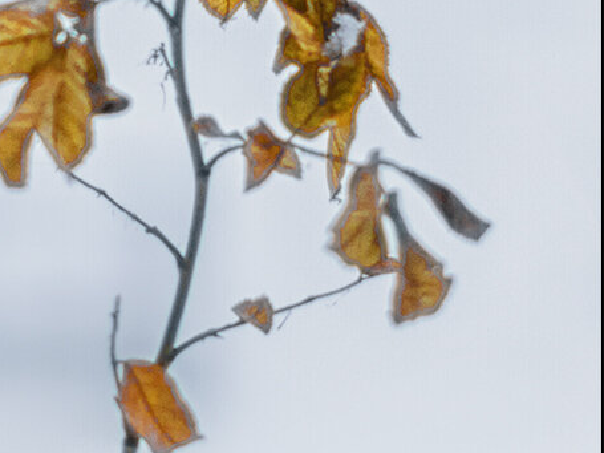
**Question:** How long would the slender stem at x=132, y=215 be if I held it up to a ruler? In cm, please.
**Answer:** 4.8 cm

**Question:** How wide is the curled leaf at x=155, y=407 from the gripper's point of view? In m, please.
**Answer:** 0.019 m

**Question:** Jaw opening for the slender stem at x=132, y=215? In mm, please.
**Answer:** 2 mm

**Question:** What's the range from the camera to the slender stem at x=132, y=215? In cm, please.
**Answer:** 55.1 cm

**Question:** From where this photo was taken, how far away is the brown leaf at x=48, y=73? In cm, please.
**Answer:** 52.1 cm

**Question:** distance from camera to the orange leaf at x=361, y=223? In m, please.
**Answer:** 0.527 m

